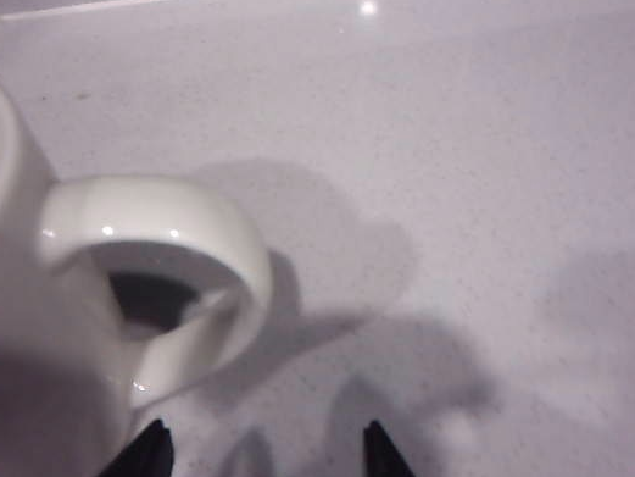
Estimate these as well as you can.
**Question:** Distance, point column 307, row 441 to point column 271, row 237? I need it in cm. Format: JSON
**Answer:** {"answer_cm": 7.4}

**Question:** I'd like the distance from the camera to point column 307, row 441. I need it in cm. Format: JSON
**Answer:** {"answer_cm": 15.4}

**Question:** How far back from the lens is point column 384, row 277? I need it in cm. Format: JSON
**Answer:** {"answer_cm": 18.7}

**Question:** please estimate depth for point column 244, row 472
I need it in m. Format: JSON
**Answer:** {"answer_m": 0.149}

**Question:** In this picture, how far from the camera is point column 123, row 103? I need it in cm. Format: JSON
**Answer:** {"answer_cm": 25.4}

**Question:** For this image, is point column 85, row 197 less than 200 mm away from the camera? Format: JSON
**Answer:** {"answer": true}

